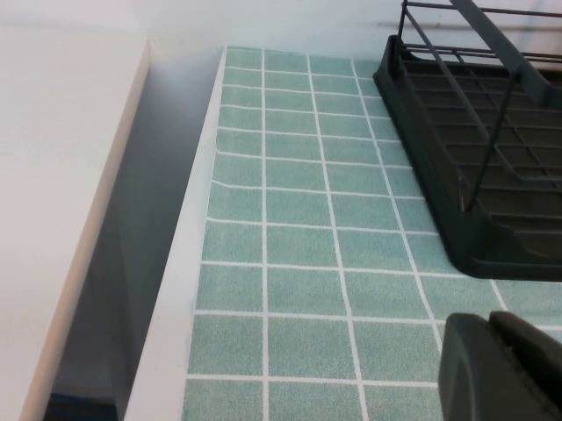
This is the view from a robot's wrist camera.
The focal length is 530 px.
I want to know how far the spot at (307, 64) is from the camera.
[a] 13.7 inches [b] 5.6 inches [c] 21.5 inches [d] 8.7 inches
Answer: c
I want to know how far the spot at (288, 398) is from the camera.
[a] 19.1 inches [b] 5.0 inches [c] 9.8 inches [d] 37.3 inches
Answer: c
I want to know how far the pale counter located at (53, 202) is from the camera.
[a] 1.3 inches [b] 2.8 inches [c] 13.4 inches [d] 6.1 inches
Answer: c
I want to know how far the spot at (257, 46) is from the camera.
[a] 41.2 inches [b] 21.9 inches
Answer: b
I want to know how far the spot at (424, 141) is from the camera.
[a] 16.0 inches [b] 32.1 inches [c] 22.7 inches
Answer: a
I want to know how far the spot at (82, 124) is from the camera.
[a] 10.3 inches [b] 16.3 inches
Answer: b
